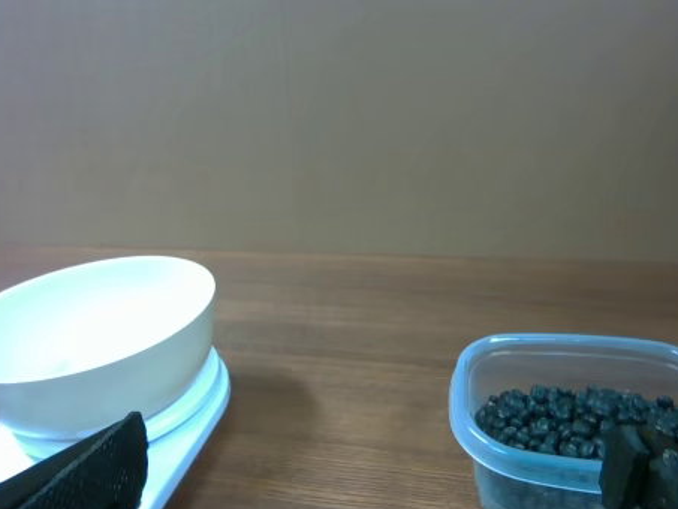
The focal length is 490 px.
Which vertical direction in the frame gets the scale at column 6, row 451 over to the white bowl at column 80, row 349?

up

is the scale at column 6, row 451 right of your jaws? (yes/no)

no

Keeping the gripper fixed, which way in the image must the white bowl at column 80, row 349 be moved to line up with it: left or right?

right

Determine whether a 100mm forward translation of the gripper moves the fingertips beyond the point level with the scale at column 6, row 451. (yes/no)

no

